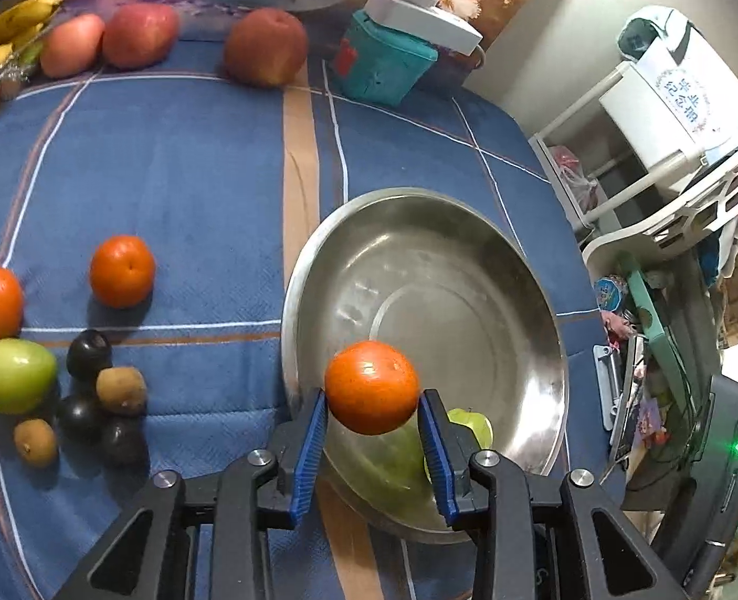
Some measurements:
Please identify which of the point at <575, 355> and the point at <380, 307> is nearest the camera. the point at <380, 307>
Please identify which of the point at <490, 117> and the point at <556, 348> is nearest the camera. the point at <556, 348>
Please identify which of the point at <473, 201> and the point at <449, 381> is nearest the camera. the point at <449, 381>
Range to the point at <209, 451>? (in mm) 133mm
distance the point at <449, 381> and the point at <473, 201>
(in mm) 189mm
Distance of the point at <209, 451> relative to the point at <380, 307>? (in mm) 136mm
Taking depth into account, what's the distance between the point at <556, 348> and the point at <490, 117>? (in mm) 392mm
